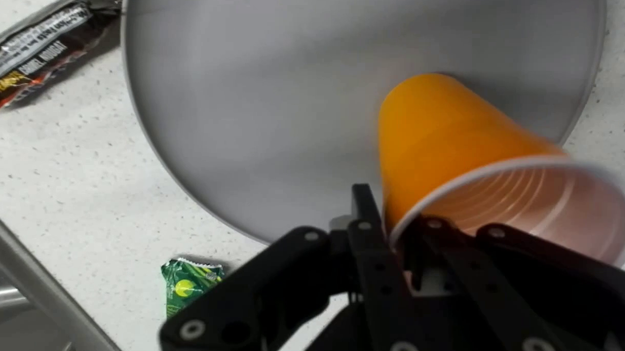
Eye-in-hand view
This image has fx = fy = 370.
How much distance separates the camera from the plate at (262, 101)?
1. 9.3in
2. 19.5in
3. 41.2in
1. 9.3in
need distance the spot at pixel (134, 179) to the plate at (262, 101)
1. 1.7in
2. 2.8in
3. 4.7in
3. 4.7in
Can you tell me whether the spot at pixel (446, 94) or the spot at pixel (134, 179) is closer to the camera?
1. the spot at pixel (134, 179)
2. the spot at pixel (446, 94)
2. the spot at pixel (446, 94)
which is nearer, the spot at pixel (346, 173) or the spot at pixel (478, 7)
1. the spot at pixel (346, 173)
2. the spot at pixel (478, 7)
2. the spot at pixel (478, 7)
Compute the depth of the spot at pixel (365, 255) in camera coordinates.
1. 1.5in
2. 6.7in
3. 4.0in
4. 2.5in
3. 4.0in
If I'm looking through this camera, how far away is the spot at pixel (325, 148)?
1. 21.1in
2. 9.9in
2. 9.9in
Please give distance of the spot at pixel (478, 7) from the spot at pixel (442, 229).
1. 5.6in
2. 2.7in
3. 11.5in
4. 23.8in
1. 5.6in
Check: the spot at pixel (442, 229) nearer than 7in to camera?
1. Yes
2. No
1. Yes
